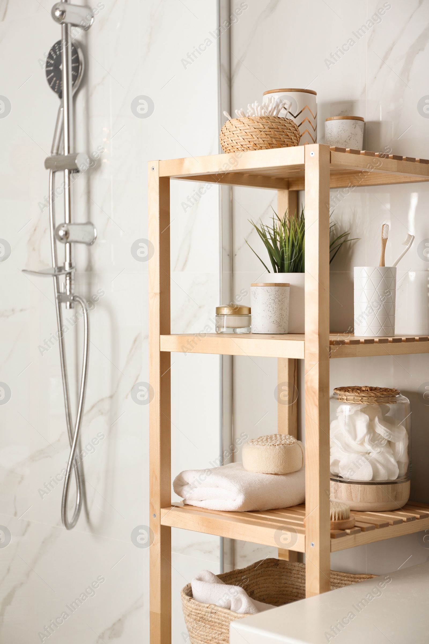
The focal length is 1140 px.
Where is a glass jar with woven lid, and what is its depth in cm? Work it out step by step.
Location: (370, 447)
Edges: (366, 386), (373, 509)
Span in the image = sqrt((373 - 366)**2 + (509 - 386)**2) = 123 px
True span ~ 19.8 cm
Distance = focal length * true span / span in the image = 1140 * 19.8 / 123 = 183.5 cm
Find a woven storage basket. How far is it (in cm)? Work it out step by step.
Location: (258, 133)
Edges: (219, 136), (299, 131)
Span in the image = sqrt((299 - 219)**2 + (136 - 131)**2) = 80 px
True span ~ 12.7 cm
Distance = focal length * true span / span in the image = 1140 * 12.7 / 80 = 181.0 cm
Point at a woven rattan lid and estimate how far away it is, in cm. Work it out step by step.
Location: (366, 395)
Edges: (334, 393), (399, 395)
Span in the image = sqrt((399 - 334)**2 + (395 - 393)**2) = 65 px
True span ~ 10.7 cm
Distance = focal length * true span / span in the image = 1140 * 10.7 / 65 = 187.7 cm
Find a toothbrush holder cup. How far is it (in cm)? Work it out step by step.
Location: (375, 301)
Edges: (374, 337), (375, 266)
Span in the image = sqrt((375 - 374)**2 + (337 - 266)**2) = 71 px
True span ~ 11.3 cm
Distance = focal length * true span / span in the image = 1140 * 11.3 / 71 = 181.4 cm
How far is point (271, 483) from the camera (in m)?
1.853
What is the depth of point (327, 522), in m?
1.698
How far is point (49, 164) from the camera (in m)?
2.225
